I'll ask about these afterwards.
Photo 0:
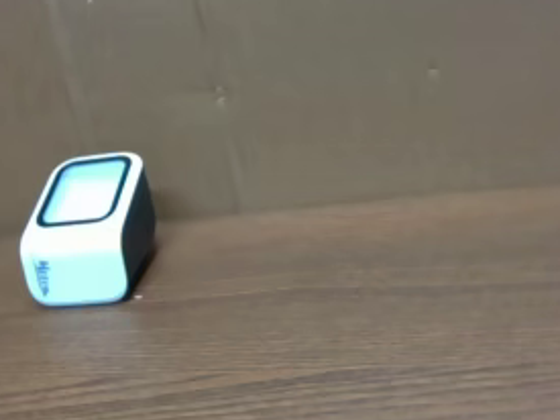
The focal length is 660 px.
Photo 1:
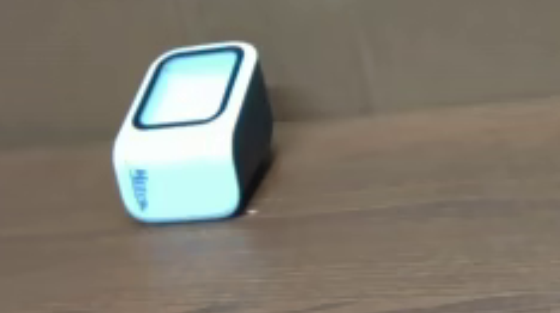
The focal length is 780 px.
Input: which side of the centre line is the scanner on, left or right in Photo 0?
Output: left
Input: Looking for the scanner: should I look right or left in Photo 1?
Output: left
